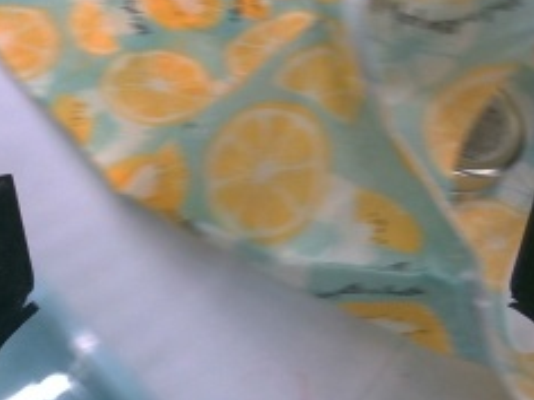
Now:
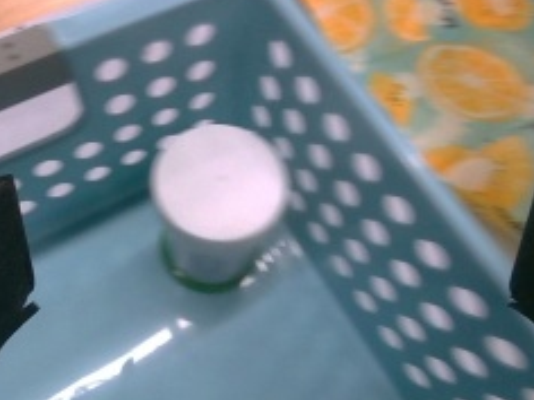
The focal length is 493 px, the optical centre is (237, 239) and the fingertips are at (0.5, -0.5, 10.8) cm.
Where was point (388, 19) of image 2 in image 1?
[74, 36]
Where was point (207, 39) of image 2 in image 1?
out of view
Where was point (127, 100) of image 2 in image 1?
out of view
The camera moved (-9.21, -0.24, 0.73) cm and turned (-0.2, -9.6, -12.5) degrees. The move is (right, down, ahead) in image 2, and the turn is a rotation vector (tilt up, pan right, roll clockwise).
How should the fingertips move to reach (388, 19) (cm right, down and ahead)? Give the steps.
Same point in image 1: (74, 36)
Lens distortion: small
Corrected for the turn = (74, 36) rotated by (0.2, 9.6, 12.5) degrees = (207, 20)
Shift in x = 207 - 388 = -181 px
Pixels from centre = 207 - 237 = -30 px
Depth = (focal length × move right - pixels from centre × move ahead) / shift = (493 × (-9.21) - (-30) × 0.73) / (-181) = (-4540.53 - (-21.9)) / (-181) = -4518.63 / (-181) = 25.0 cm
Right of the camera ≈ 7.7 cm
Down from the camera ≈ -11.3 cm
From the fingertips = (right, down, depth) - fingertips = (7.7, -11.3, 25.0) - (0.5, -0.5, 10.8) = (7.2, -10.8, 14.2) cm
Would closing now pinch that exact spot? no
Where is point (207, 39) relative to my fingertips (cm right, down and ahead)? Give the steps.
Same point in image 1: out of view, so can't triangulate
Estimated depth ≈ 15.5 cm
Right of the camera = (x - centre x) × depth / focal length = (207 - 237) × 15.5 / 493 = -0.9 cm
Down from the camera = (y - centre y) × depth / focal length = (39 - 239) × 15.5 / 493 = -6.3 cm
From the fingertips = (right, down, depth) - fingertips = (-0.9, -6.3, 15.5) - (0.5, -0.5, 10.8) = (-1.4, -5.8, 4.7) cm
Would closing now pinch that exact spot? no
